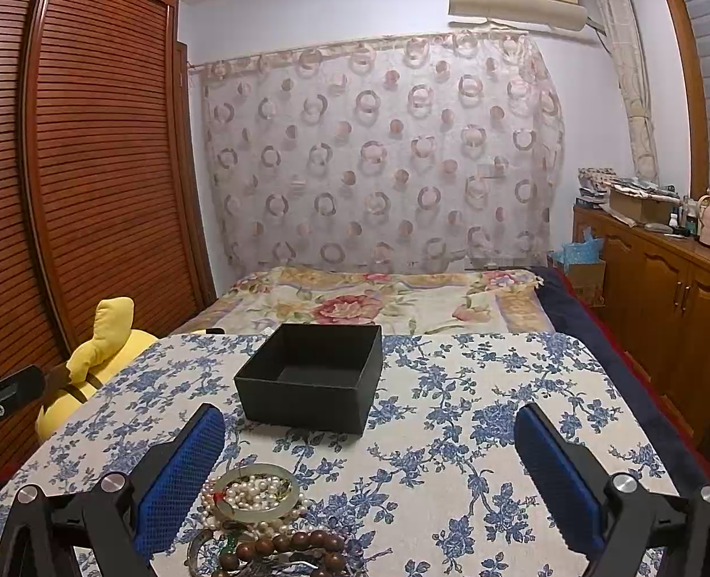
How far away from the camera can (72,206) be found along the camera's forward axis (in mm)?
758

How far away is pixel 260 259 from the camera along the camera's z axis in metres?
2.408

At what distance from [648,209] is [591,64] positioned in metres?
1.181

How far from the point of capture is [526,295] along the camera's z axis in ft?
4.063

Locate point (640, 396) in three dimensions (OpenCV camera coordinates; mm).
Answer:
(682, 248, 613)

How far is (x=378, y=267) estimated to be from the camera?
2312 millimetres

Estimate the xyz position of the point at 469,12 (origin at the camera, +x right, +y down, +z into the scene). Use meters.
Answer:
(0.680, -1.739, 1.629)

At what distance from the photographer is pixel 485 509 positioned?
0.720 ft

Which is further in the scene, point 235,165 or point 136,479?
point 235,165

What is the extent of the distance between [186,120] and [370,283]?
5.153 ft

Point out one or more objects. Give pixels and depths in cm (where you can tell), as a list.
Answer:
- floral cloth (464,462): 27.1 cm
- black box (312,376)

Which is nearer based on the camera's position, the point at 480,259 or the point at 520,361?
the point at 520,361

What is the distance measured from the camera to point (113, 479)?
6.2 centimetres

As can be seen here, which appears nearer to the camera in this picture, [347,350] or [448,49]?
[347,350]

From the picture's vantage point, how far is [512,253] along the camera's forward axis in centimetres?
211.9

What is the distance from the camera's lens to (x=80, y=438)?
31.2 centimetres

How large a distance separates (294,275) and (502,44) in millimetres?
1883

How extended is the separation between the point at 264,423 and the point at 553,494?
32.3 cm
